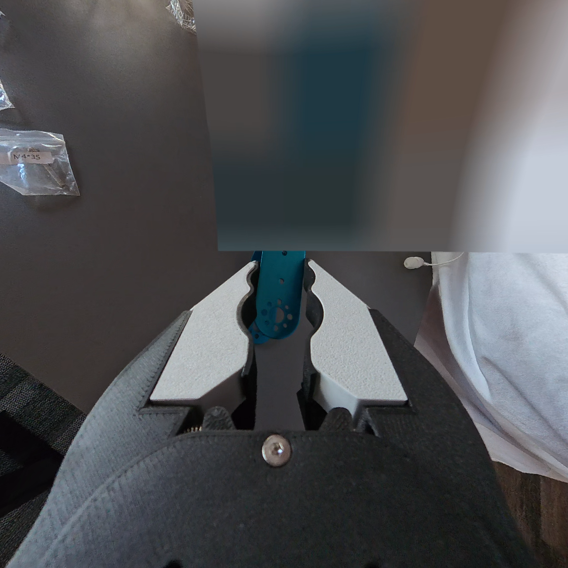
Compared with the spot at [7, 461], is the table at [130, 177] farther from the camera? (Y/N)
N
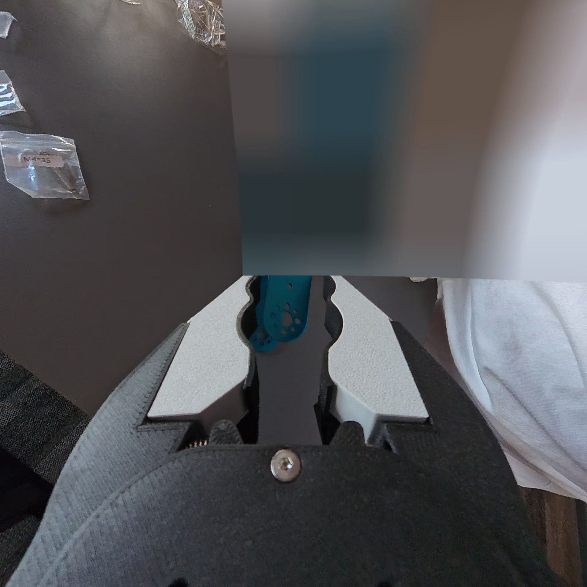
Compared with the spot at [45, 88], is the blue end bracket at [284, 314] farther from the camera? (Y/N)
N
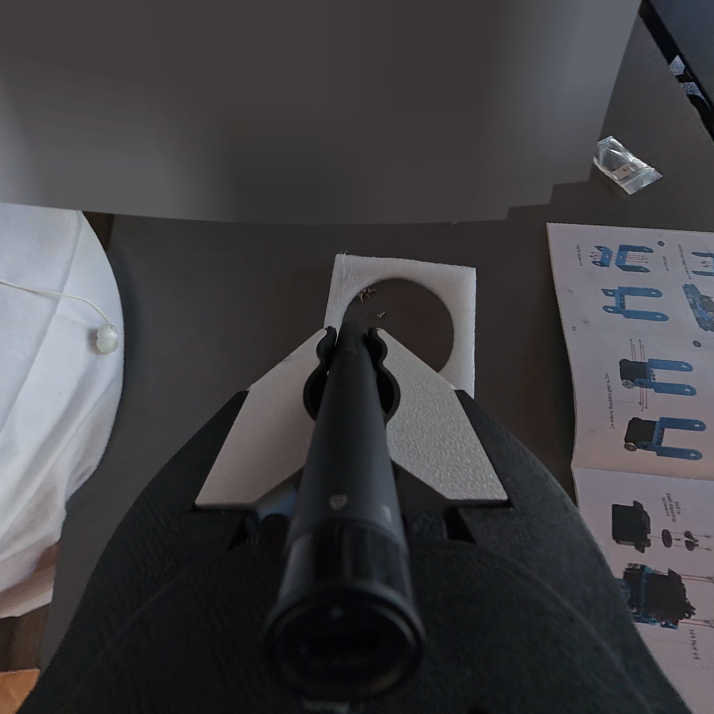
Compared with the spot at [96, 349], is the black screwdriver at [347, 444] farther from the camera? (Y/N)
N
